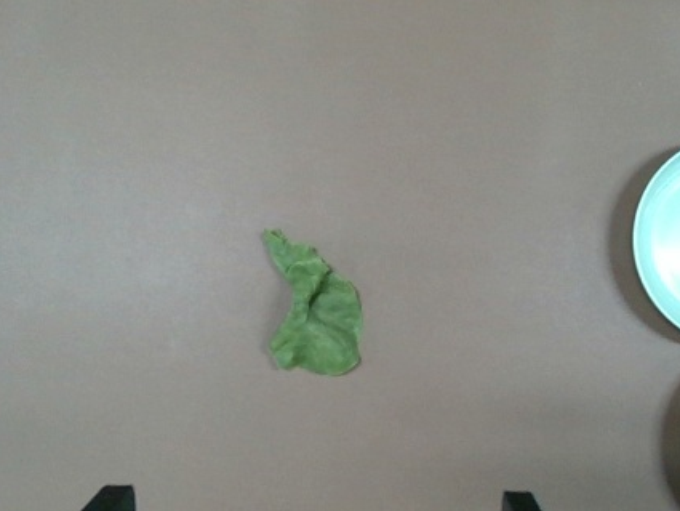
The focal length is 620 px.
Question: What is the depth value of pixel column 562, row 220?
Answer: 23.3 in.

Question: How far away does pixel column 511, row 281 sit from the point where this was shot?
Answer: 23.1 in.

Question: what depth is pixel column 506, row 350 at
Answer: 22.9 in.

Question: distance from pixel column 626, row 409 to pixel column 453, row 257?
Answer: 8.7 in.

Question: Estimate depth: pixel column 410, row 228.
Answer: 23.3 in.

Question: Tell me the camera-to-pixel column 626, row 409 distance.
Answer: 22.6 in.

